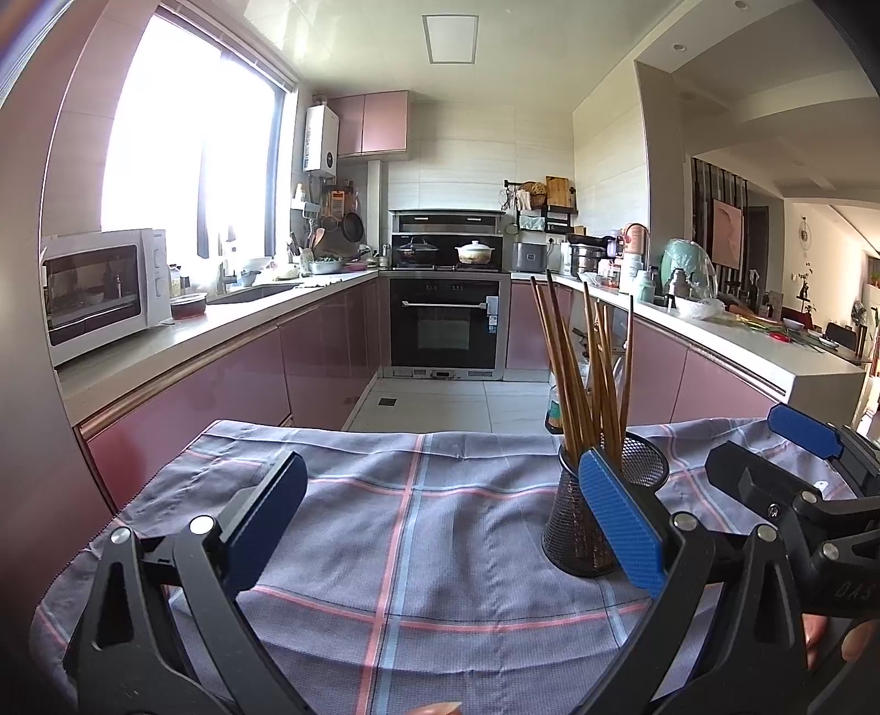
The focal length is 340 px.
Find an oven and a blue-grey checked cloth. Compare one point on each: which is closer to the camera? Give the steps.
Oven: at (447, 319), depth ~ 230.8 cm
Blue-grey checked cloth: at (407, 587), depth ~ 21.0 cm
Comparison: 21.0 < 230.8
Closer: blue-grey checked cloth
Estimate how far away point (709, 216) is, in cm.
236.6
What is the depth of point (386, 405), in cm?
204.3
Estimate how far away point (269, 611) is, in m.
0.165
